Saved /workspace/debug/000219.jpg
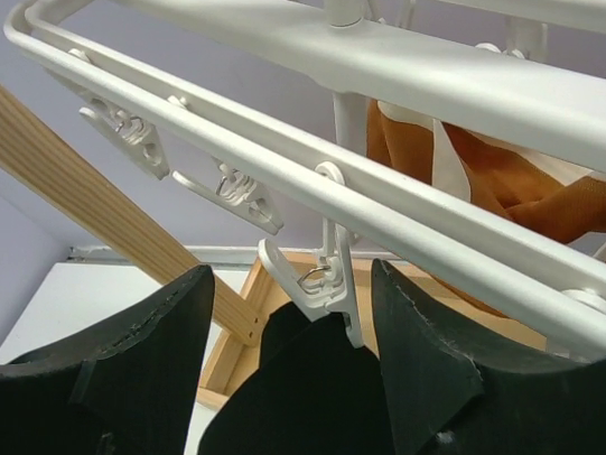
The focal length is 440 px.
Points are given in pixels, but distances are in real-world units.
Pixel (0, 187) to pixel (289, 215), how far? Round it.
23 in
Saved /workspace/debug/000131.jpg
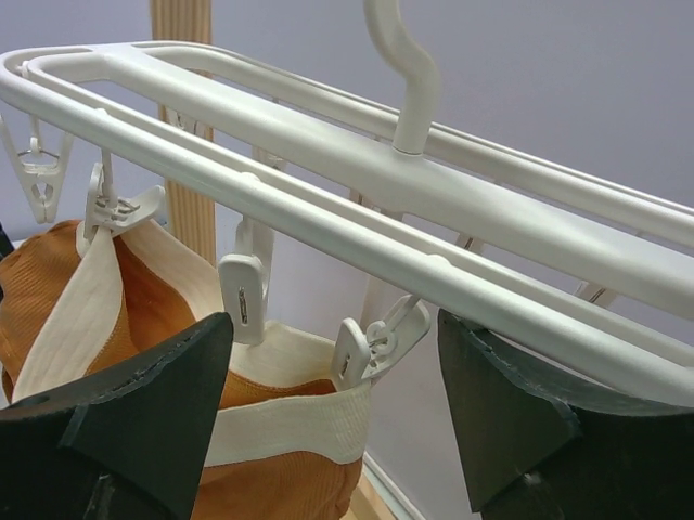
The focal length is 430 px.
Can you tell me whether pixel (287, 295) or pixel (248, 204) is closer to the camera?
pixel (248, 204)
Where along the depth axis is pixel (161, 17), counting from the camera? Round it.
13 in
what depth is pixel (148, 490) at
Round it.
3 in
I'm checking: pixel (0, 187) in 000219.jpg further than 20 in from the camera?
yes
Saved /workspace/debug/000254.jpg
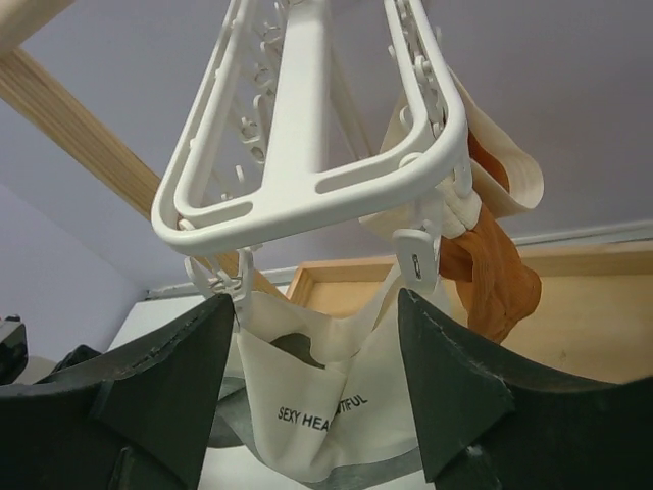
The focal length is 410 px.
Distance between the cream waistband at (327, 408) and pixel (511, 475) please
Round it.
9 in
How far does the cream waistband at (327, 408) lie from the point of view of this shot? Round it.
11 in
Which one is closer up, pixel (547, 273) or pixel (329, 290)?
pixel (547, 273)
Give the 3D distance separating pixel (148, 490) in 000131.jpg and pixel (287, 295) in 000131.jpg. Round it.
23 in
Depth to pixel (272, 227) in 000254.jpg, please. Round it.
6 in
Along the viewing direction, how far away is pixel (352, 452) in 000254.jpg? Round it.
11 in
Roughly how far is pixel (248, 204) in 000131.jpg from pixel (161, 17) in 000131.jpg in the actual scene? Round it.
12 in
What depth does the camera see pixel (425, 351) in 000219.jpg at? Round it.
3 in
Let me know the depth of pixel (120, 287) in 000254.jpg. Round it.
41 in
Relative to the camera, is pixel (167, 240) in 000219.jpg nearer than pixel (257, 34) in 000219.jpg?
no
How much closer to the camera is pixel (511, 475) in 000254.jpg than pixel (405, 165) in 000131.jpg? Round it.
4 in
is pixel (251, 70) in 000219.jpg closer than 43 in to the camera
yes
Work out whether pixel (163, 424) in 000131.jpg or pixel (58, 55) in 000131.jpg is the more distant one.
pixel (58, 55) in 000131.jpg
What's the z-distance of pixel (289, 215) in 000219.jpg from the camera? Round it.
26 in
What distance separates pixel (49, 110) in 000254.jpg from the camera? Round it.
15 in
